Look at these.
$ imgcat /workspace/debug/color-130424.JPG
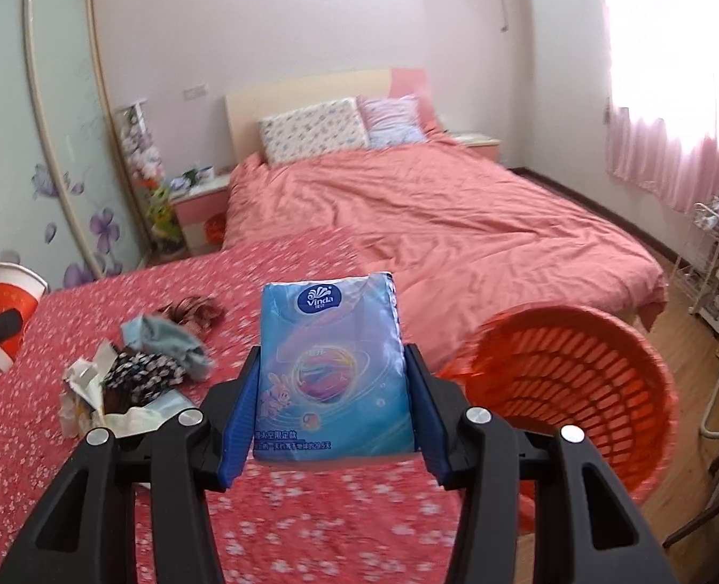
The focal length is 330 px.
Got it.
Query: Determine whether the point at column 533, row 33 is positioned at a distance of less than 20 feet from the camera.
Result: yes
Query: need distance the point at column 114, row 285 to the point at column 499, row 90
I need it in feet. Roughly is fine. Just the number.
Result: 10
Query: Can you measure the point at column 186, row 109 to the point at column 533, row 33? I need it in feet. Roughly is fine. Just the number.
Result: 9
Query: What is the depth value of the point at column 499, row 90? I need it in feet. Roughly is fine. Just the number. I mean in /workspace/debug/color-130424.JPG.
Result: 7
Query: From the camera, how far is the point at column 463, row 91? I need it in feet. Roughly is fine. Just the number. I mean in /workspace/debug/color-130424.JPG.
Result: 7
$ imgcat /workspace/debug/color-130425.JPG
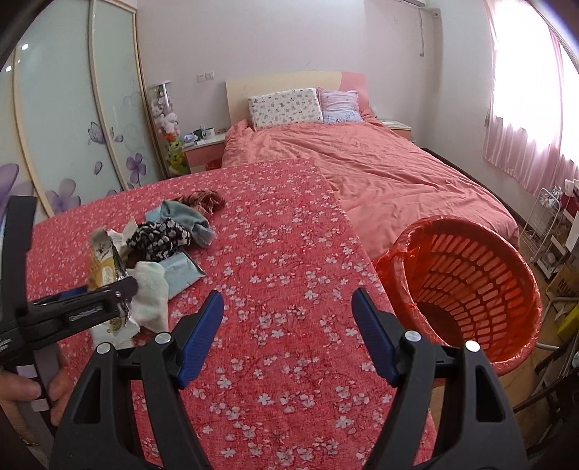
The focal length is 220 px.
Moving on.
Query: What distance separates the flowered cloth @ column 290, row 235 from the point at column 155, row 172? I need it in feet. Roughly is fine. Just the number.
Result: 7
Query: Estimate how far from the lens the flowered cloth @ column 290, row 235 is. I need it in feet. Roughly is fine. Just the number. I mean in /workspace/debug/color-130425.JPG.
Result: 1
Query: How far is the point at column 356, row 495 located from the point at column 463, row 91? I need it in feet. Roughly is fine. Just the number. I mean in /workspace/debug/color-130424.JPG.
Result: 9
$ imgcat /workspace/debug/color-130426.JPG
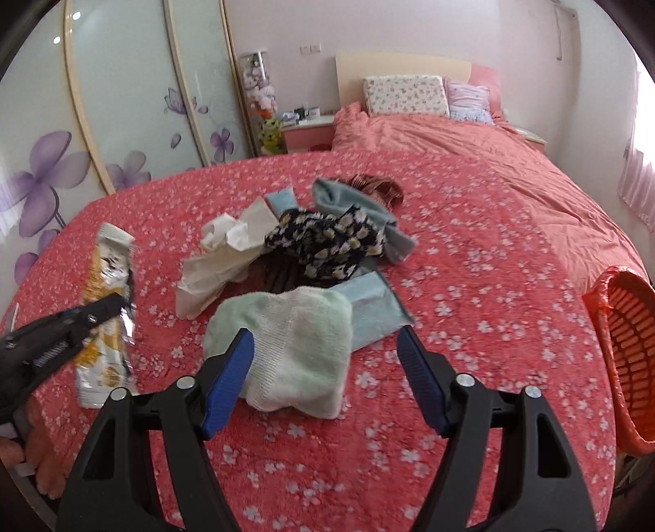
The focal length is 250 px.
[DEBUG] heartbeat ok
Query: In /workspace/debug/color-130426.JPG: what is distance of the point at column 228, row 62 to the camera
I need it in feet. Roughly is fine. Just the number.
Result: 5
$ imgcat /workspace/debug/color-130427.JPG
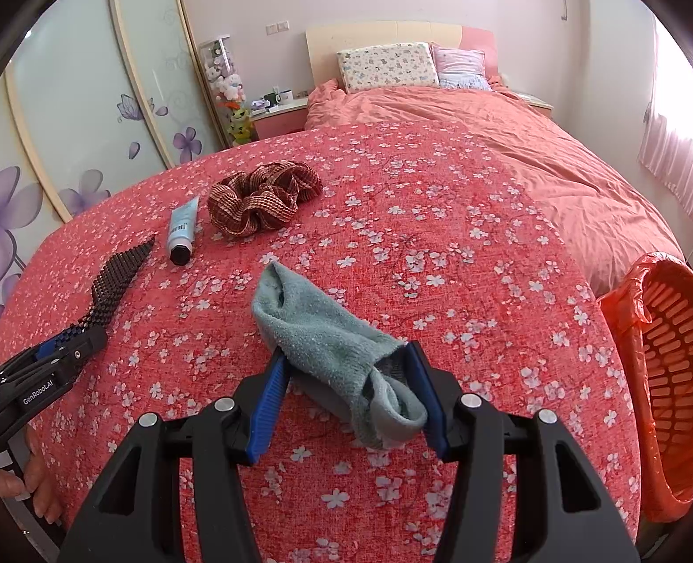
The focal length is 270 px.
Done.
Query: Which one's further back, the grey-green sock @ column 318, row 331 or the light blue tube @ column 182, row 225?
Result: light blue tube
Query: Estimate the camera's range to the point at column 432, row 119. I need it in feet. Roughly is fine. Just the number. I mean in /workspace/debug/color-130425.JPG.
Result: 7
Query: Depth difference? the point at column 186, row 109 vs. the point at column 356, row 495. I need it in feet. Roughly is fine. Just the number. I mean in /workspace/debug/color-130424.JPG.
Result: 5
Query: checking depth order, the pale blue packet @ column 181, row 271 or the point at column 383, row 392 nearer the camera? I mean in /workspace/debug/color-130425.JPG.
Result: point at column 383, row 392
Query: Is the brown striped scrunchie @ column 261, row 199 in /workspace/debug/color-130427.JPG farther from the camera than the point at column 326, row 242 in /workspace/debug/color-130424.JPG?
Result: no
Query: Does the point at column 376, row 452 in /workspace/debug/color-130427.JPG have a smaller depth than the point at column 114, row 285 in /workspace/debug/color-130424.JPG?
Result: yes
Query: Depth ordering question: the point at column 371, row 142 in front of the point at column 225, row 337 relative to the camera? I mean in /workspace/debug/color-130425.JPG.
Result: no
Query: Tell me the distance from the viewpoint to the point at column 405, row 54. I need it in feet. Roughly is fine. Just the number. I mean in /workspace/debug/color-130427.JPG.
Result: 4
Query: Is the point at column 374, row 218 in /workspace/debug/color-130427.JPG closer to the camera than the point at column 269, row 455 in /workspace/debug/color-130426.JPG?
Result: no
